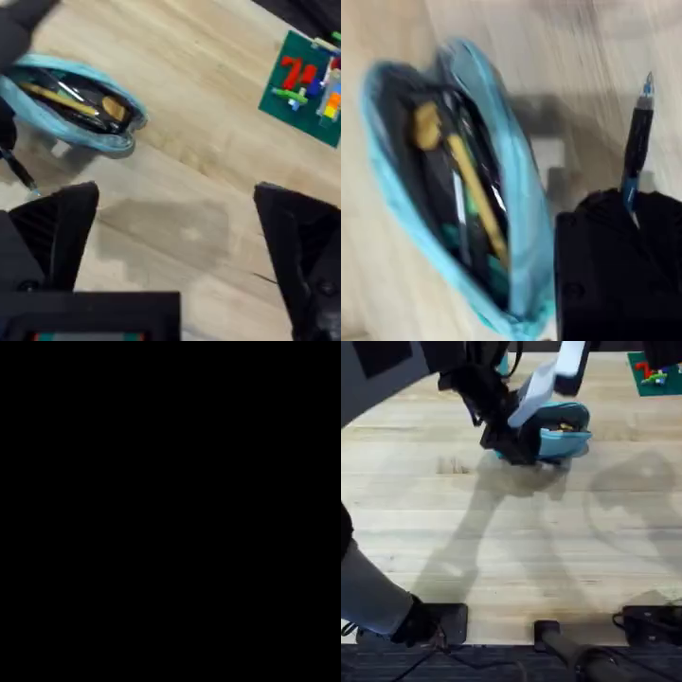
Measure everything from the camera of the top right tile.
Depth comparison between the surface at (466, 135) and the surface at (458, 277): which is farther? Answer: surface at (466, 135)
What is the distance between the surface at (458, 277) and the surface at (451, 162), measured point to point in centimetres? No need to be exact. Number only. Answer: 9
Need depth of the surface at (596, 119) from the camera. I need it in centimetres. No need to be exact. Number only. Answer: 29
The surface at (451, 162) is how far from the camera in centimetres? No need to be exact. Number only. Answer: 28
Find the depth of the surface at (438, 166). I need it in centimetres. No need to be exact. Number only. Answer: 29
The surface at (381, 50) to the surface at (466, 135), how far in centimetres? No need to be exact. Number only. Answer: 12
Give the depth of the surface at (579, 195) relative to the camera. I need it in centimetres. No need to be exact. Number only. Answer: 30
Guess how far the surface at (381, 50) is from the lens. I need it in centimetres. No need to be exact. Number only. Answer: 32
